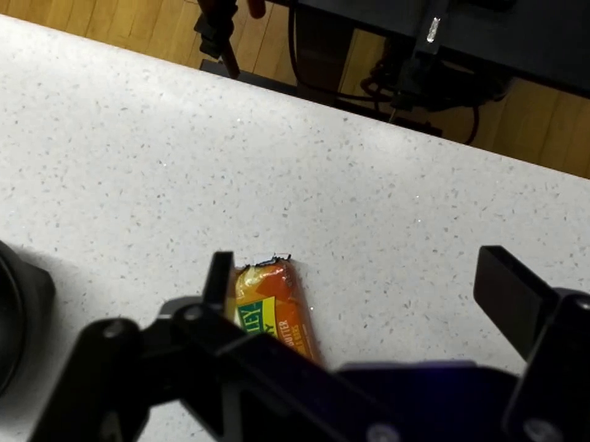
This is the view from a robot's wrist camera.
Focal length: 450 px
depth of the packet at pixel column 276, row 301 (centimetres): 27.7
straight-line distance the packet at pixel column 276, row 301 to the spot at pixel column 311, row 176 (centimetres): 8.7
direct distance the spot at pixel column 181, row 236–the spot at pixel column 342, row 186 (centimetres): 11.4
